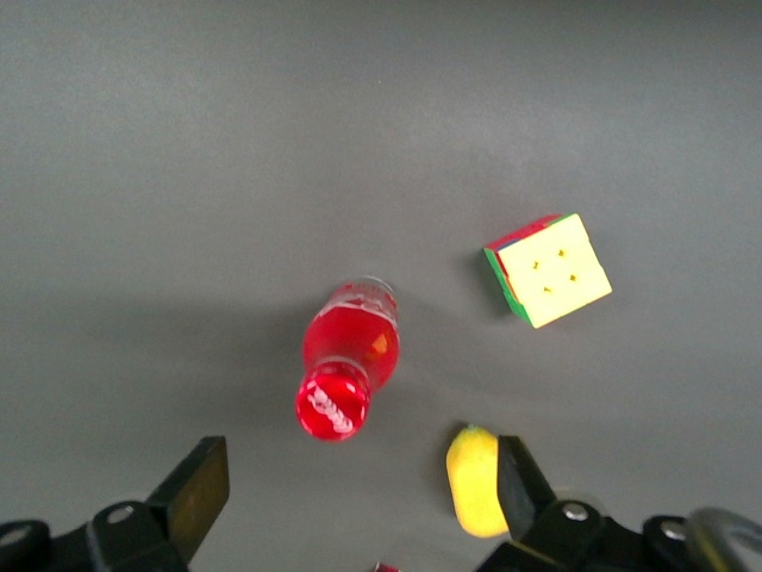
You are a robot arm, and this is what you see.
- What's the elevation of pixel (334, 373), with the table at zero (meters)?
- 0.178 meters
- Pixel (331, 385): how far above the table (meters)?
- 0.182 meters
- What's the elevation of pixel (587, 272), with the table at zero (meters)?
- 0.055 meters
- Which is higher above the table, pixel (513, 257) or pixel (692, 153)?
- pixel (513, 257)
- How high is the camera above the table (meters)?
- 0.348 meters
